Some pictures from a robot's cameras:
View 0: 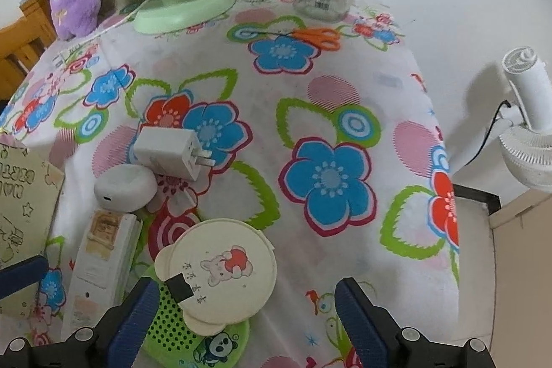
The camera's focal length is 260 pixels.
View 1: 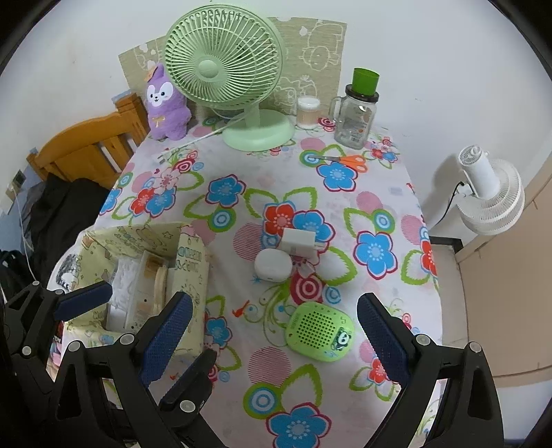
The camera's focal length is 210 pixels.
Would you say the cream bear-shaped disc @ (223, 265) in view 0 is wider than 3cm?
Yes.

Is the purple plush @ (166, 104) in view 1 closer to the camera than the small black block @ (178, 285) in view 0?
No.

